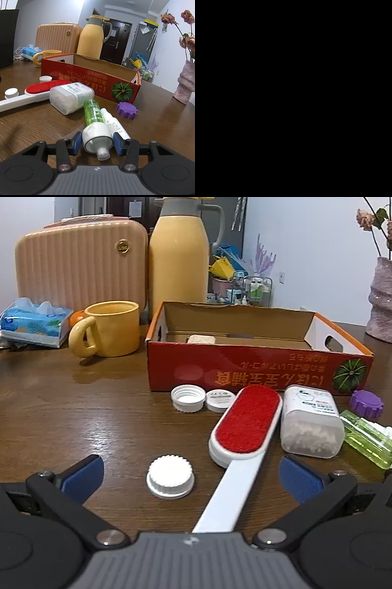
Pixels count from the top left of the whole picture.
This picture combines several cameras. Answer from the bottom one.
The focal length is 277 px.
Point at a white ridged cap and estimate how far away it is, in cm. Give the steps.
Pixel: (170, 477)
Opposite edges: (146, 477), (194, 477)
Size in pixels = 194 − 146 = 48 px
Real size ≈ 4.1 cm
Depth = focal length × real size / size in pixels = 277 × 4.1 / 48 = 23.7 cm
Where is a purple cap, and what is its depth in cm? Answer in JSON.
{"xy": [367, 404], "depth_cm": 32.9}
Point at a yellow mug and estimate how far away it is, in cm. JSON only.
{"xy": [111, 329], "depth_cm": 42.7}
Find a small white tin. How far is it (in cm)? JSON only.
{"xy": [220, 400], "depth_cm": 33.8}
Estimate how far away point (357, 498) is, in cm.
8.1
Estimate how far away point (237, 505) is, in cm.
19.1
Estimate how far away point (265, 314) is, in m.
0.536
